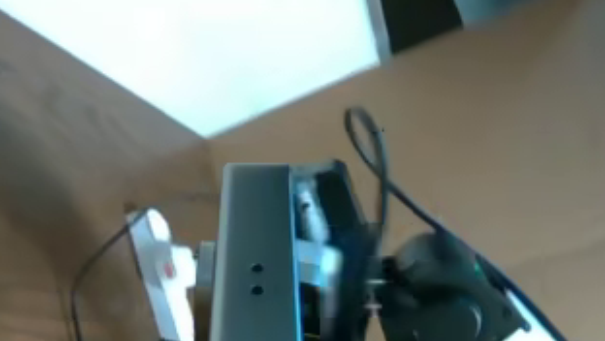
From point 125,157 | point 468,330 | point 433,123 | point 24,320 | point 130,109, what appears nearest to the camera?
point 468,330

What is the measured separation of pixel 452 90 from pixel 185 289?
60.1 cm

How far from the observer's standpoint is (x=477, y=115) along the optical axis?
1.090 m

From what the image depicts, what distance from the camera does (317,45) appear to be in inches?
39.56

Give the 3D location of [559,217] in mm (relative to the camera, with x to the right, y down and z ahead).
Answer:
(410, 78, 1034)

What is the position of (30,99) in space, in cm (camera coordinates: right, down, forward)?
(-27.8, -7.2, 63.4)

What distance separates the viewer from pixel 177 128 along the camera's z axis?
107.6cm

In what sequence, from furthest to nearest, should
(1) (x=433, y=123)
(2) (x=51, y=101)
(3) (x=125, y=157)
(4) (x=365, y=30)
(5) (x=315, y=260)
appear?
1. (1) (x=433, y=123)
2. (4) (x=365, y=30)
3. (3) (x=125, y=157)
4. (2) (x=51, y=101)
5. (5) (x=315, y=260)

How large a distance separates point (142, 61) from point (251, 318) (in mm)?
824

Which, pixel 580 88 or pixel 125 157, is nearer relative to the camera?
pixel 125 157

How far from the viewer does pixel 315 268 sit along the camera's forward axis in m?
0.258

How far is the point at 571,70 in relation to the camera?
1.068 m

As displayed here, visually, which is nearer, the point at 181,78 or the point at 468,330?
the point at 468,330

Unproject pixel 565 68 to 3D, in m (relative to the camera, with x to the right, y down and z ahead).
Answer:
(0.425, -0.162, 1.071)

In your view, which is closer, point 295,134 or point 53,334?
point 53,334

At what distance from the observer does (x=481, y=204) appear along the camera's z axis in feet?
3.494

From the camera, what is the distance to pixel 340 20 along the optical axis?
950 mm

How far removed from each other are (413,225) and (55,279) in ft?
2.205

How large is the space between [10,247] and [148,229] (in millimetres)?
230

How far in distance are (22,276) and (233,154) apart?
0.706m

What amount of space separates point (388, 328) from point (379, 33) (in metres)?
0.750

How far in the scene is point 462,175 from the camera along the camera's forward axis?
108.0cm

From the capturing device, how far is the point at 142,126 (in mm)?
923
